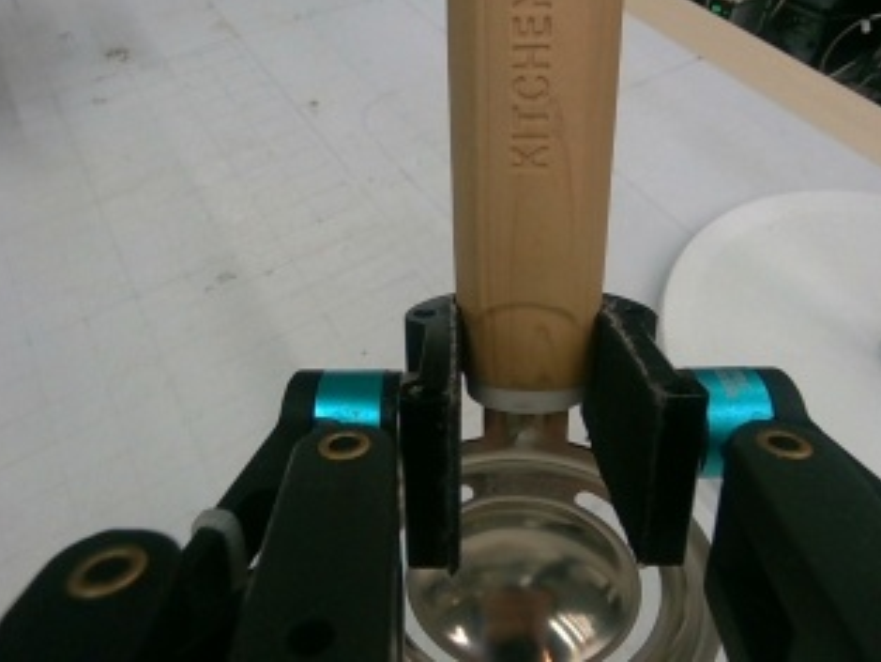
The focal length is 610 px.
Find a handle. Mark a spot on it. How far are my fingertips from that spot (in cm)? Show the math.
Where the fingertips would meet: pixel (509, 370), depth ≈ 11.2 cm
Handle: pixel (527, 167), depth ≈ 9.2 cm
Forward = object depth - fingertip depth = 9.2 - 11.2 = -2.0 cm
Right of the fingertips ≈ 0.1 cm
Down from the fingertips ≈ -3.2 cm
Straight-line distance = √(forward² + right² + down²) = √((-2.0)² + 0.1² + (-3.2)²) = 3.8 cm
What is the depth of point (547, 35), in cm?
8.7
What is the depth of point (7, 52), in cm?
43.2
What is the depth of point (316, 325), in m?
0.278
